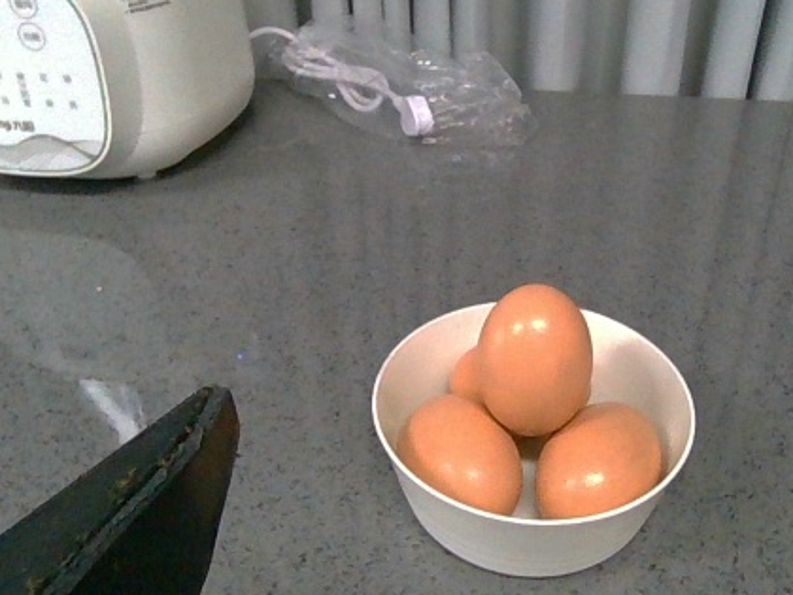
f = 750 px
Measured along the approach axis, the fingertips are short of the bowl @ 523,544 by 9.0 cm.
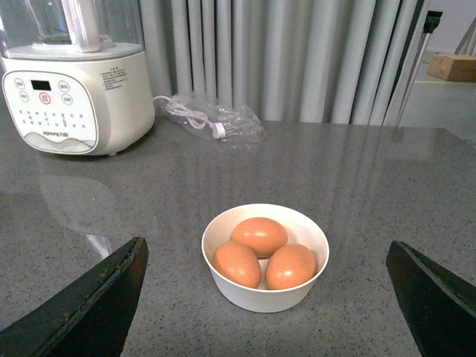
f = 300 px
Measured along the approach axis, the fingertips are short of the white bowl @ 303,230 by 16.7 cm.
